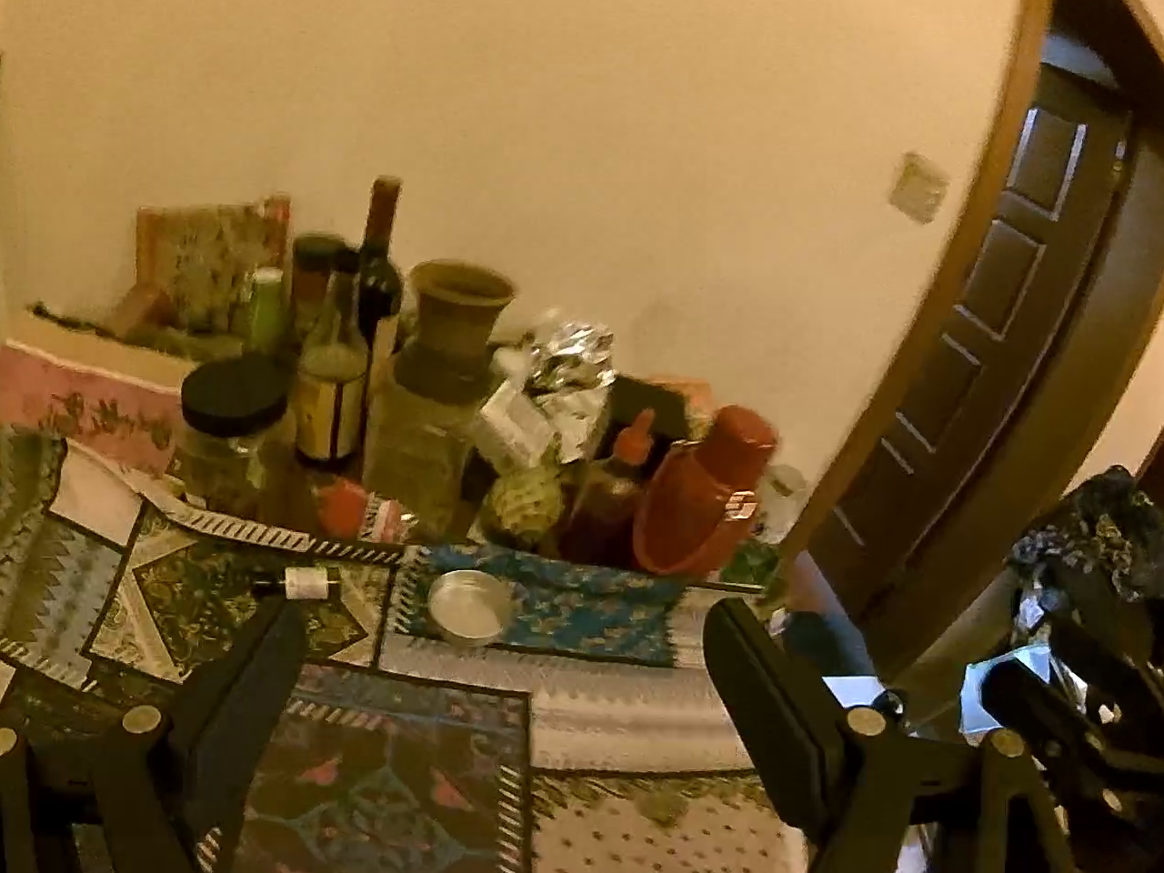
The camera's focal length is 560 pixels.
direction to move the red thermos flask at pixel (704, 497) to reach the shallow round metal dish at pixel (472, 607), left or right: left
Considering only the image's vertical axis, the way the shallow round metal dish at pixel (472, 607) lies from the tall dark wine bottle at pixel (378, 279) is down.
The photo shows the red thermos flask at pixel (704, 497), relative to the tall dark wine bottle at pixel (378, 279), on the right.
